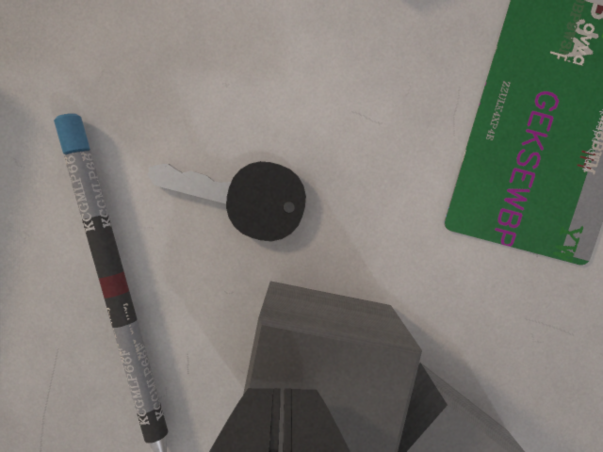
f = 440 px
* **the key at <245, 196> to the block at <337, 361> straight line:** 6.5 cm
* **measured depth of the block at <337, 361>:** 11.6 cm
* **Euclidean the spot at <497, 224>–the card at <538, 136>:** 3.3 cm
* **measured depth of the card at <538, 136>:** 15.2 cm
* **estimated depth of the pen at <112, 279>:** 15.1 cm
